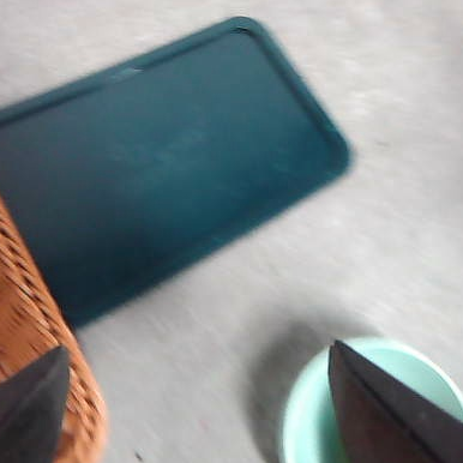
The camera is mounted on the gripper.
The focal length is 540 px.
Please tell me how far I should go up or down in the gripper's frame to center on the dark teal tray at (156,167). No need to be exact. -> 1 inch down
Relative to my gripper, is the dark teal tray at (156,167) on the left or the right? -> Left
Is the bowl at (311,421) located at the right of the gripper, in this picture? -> Yes
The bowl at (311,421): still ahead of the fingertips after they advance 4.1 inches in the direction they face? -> Yes
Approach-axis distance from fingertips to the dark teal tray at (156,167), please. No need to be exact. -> 11 inches
